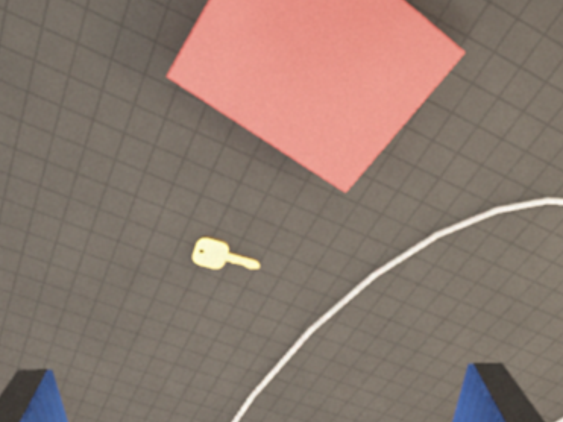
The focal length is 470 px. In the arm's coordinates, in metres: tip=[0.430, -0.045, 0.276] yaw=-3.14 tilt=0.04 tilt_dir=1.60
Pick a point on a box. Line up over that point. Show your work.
Box: at (311, 47)
Spot straight below the gripper: (258, 148)
Error right in the image ≈ 0.026 m
Error up in the image ≈ 0.059 m
Image right, in the arm's axes = (cos(yaw), sin(yaw)) = (cos(-3.14), sin(-3.14)) = (-1.000, -0.002)
Image up, in the arm's axes = (-sin(yaw), cos(yaw)) = (0.002, -1.000)
Move = error right · image right + error up · image up = 0.026 · (-1.000, -0.002) + 0.059 · (0.002, -1.000) = (-0.026, -0.059) m
Target = tip + move = (0.430, -0.045) + (-0.026, -0.059) = (0.404, -0.104) m
Distance to move = √((-0.026)² + (-0.059)²) = 0.064 m
Lined up already (within 0.02 m)? 0.064 ≥ 0.02, so no
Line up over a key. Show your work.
Key: at (219, 254)
Spot straight below the gripper: (258, 148)
Error right in the image ≈ -0.026 m
Error up in the image ≈ -0.071 m
Image right, in the arm's axes = (cos(yaw), sin(yaw)) = (cos(-3.14), sin(-3.14)) = (-1.000, -0.002)
Image up, in the arm's axes = (-sin(yaw), cos(yaw)) = (0.002, -1.000)
Move = error right · image right + error up · image up = -0.026 · (-1.000, -0.002) + (-0.071) · (0.002, -1.000) = (0.026, 0.071) m
Target = tip + move = (0.430, -0.045) + (0.026, 0.071) = (0.456, 0.026) m
Distance to move = √(0.026² + 0.071²) = 0.076 m
Lined up already (within 0.02 m)? 0.076 ≥ 0.02, so no
